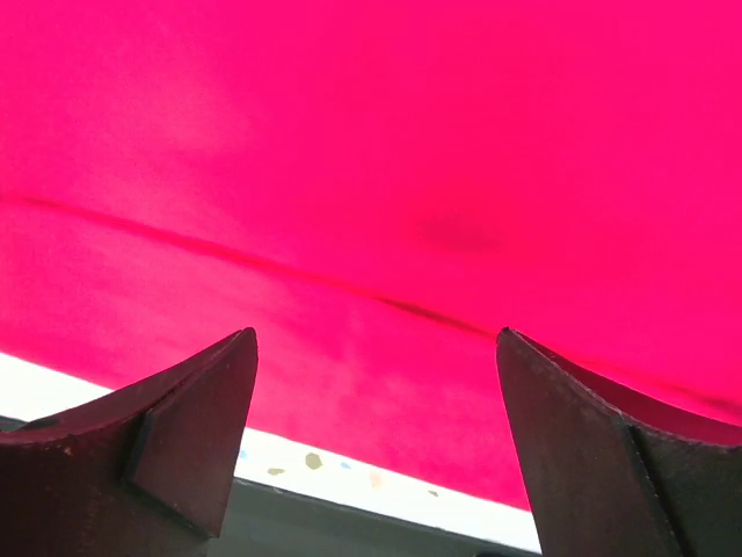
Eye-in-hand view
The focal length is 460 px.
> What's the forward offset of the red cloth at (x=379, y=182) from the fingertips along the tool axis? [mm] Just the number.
72
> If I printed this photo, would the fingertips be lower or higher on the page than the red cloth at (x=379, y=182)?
lower
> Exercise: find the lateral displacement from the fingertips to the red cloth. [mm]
1 to the right
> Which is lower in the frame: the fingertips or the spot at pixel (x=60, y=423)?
the spot at pixel (x=60, y=423)
